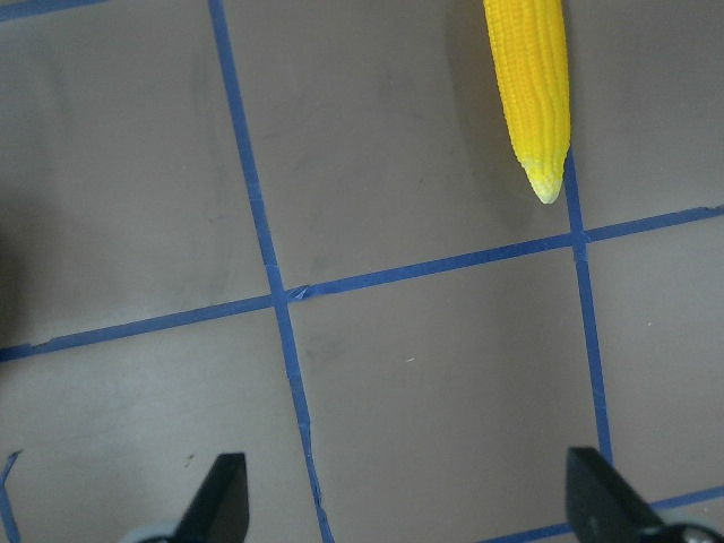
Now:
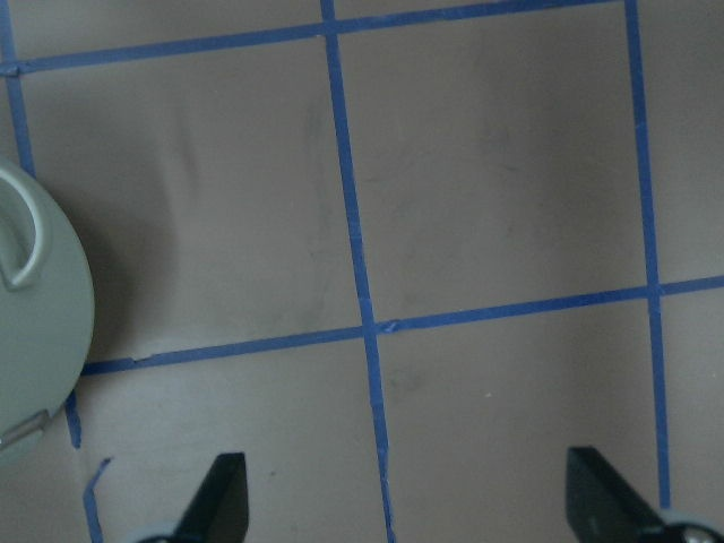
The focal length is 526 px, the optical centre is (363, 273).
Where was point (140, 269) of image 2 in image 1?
[29, 249]
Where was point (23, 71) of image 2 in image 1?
out of view
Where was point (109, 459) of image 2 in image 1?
[18, 453]
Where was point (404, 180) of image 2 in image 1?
[303, 136]
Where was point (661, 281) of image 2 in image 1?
[586, 227]
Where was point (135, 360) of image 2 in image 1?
[33, 345]
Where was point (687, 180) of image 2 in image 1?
[606, 117]
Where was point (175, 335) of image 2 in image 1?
[73, 316]
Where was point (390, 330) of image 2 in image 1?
[301, 297]
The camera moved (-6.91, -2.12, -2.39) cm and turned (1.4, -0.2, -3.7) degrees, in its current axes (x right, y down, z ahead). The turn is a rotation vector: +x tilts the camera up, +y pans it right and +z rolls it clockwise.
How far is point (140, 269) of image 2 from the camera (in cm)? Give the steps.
In image 1: (29, 249)
Lens distortion: small
Without the rotation = (29, 249) rotated by (-1.4, 0.2, 3.7) degrees = (34, 241)
Disparity in x = 34 - 140 = -106 px
Pixels from centre = 34 - 363 = -329 px
Depth = (focal length · move right - pixels from centre · move ahead) / disparity = (526 · (-6.91) - (-329) · (-2.39)) / (-106) = (-3634.66 - 786.31) / (-106) = -4420.97 / (-106) = 41.7 cm
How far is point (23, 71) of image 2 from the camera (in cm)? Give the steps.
In image 1: out of view, so can't triangulate
Depth by eye ≈ 39.3 cm
